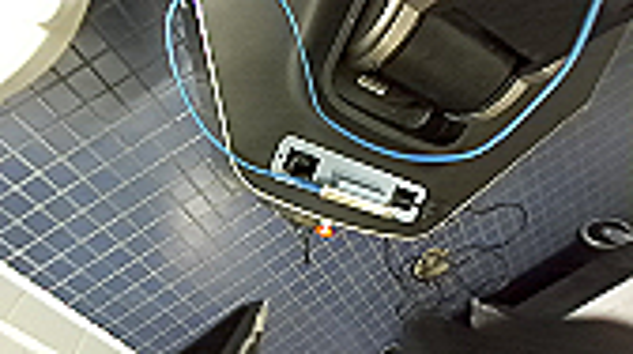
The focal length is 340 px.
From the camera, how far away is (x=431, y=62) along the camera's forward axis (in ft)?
1.07

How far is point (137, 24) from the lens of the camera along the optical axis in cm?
59.1

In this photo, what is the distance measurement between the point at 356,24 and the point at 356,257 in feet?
2.33

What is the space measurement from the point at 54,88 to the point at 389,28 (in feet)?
1.97

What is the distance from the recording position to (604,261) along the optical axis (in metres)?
1.04

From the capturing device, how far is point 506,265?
113.8 cm

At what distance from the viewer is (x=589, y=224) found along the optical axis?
1.18 meters

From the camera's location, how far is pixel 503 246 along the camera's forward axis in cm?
111.0

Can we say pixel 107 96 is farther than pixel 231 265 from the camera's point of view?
No

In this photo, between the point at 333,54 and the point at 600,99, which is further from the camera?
the point at 600,99

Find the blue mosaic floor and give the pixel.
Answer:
(103,190)

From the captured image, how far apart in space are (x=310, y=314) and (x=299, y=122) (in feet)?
2.44

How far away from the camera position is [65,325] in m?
0.73

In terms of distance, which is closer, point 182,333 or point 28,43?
point 28,43

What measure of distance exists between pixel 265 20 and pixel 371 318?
37.87 inches

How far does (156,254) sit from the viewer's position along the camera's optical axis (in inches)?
30.24

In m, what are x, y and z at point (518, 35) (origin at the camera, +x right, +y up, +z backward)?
(0.180, 0.131, -0.293)

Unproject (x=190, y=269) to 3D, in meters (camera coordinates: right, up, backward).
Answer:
(-0.290, -0.199, -0.810)
